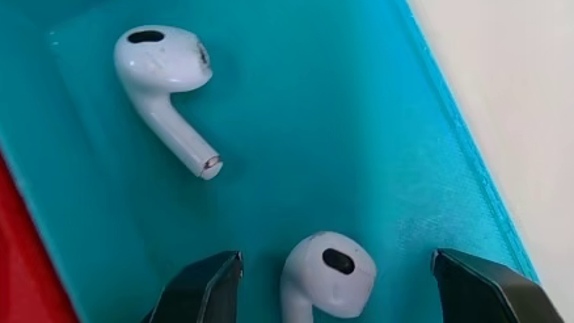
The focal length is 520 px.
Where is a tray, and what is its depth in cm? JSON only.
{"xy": [328, 112], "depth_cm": 11.1}
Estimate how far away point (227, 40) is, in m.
0.112
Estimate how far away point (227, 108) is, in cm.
11.3
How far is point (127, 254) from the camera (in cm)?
10.9
